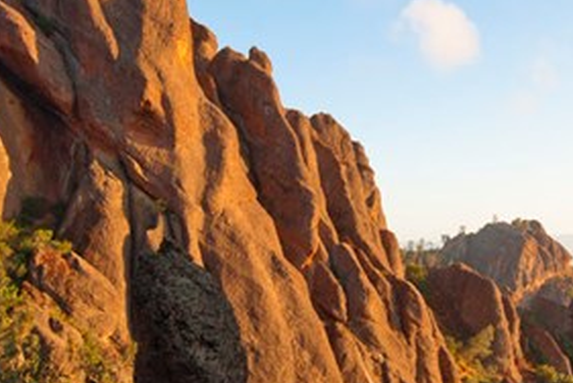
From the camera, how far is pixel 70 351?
30888 mm

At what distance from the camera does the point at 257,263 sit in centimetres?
4282

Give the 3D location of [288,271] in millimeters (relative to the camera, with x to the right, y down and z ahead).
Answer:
(161, 4519, 43972)

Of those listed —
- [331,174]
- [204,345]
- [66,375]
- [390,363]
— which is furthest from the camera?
[331,174]

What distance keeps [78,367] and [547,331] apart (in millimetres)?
52733

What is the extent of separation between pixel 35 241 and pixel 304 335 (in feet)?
45.8

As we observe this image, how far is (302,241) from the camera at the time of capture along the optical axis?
4686cm

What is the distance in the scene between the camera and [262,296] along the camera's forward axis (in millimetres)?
41289

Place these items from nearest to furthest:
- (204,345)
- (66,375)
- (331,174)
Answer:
(204,345), (66,375), (331,174)

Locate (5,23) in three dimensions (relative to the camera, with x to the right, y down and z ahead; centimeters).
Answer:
(-1417, -843, 4318)

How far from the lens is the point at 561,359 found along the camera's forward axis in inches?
2597

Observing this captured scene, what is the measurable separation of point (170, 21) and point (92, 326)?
19.7 m

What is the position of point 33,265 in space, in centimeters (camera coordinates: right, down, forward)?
(-1115, 341, 3652)

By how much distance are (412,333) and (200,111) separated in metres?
19.1

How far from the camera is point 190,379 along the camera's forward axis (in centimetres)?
1449

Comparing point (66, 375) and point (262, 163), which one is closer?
point (66, 375)

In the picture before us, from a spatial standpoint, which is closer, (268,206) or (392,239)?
(268,206)

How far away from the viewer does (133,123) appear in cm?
4388

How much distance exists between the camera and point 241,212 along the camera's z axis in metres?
45.1

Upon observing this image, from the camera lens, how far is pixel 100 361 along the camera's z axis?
3027 cm

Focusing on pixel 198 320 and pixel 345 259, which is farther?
pixel 345 259

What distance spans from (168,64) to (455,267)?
32726mm

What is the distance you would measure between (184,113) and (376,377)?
59.9 ft
